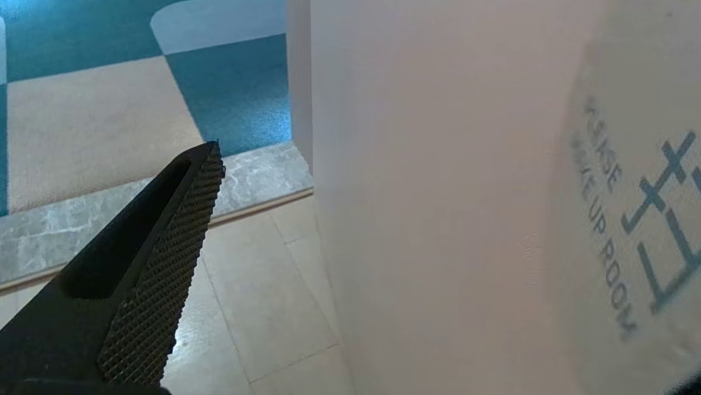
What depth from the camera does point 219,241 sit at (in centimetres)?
124.6

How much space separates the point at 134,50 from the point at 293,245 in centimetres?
118.4

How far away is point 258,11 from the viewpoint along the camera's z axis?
2186 mm

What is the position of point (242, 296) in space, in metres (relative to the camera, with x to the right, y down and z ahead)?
(-0.246, 0.226, 1.136)

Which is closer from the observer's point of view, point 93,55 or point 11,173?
point 11,173

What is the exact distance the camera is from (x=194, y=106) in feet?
5.425

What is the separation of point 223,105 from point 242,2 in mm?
827

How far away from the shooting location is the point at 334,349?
1048 mm

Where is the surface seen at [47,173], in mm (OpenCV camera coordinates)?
(-859, -69, 1411)

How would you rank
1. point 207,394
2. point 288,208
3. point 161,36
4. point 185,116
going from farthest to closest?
point 161,36, point 185,116, point 288,208, point 207,394

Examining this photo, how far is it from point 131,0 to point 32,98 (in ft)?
2.646

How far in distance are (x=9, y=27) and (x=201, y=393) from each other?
6.044ft

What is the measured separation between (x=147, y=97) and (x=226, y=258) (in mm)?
791

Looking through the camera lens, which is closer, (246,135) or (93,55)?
(246,135)

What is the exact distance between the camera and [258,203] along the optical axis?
4.354ft

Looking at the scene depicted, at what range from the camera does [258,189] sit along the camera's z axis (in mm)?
1360

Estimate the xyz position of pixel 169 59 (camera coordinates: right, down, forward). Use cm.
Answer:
(-68.8, -52.3, 187.2)

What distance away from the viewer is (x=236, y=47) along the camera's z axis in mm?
1954

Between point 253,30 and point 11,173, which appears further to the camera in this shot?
point 253,30

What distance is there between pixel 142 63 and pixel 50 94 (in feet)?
1.079

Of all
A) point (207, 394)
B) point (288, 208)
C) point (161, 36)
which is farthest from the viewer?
point (161, 36)

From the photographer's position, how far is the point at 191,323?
3.573 feet

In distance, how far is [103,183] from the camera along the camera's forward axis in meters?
1.383
